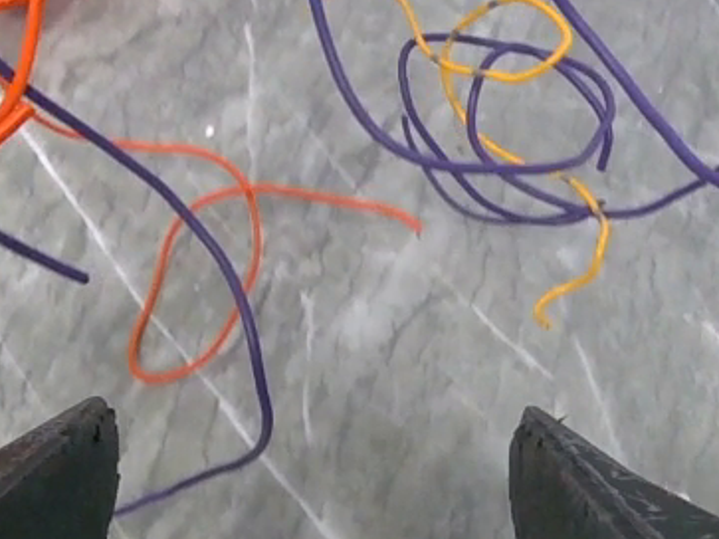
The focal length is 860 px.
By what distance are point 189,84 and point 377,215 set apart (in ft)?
0.26

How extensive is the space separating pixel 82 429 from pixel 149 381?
0.11 meters

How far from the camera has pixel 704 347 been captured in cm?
25.2

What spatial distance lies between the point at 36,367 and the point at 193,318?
0.05m

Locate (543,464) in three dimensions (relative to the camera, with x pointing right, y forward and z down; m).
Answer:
(0.026, 0.120, 0.028)

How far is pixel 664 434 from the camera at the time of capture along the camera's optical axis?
238 millimetres

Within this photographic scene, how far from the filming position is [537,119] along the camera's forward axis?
0.29m

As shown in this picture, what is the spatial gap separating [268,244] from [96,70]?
0.09 metres

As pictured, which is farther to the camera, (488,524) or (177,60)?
(177,60)

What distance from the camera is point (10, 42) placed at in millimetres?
294

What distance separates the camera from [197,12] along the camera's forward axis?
11.98 inches

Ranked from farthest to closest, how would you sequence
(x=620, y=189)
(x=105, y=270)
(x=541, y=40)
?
(x=541, y=40) > (x=620, y=189) > (x=105, y=270)

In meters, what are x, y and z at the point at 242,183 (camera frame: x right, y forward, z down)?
(-0.037, 0.272, -0.027)

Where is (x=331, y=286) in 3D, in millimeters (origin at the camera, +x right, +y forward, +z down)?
(-8, 256, 5)

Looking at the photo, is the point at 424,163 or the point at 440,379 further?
the point at 424,163

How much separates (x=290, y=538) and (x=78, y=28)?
0.622 ft

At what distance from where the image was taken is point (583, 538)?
10.1cm

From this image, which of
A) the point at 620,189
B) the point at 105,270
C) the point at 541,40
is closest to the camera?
the point at 105,270

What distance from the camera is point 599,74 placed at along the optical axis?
0.30m

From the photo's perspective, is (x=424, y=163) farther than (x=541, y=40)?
No

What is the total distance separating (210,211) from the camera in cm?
26.6

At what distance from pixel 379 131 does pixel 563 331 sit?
0.09 meters

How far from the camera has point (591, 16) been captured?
31.1 centimetres
